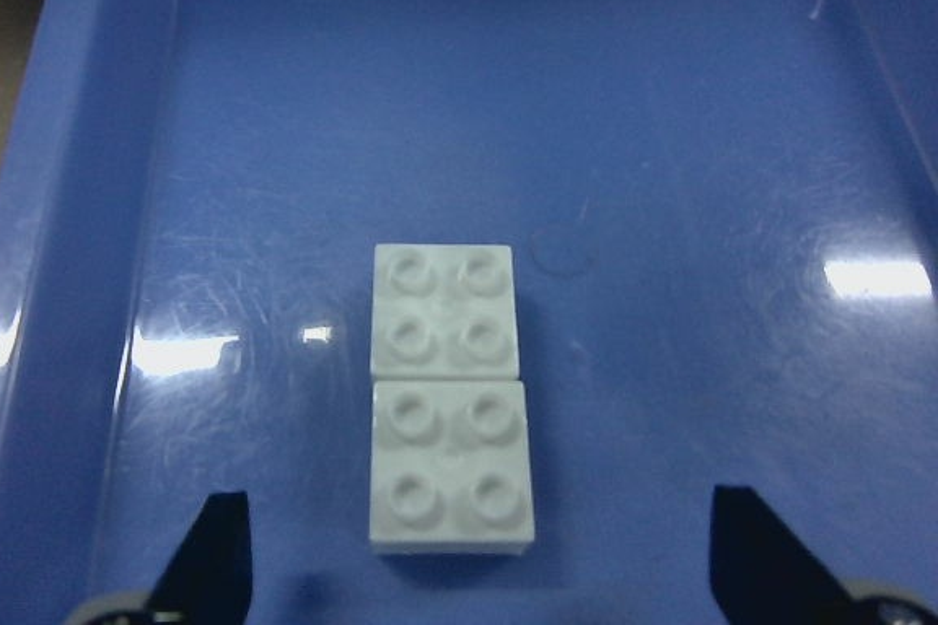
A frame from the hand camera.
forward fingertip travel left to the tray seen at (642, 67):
8 cm.
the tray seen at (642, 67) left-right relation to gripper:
Right.
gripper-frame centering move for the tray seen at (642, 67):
6 cm to the right and 10 cm up.
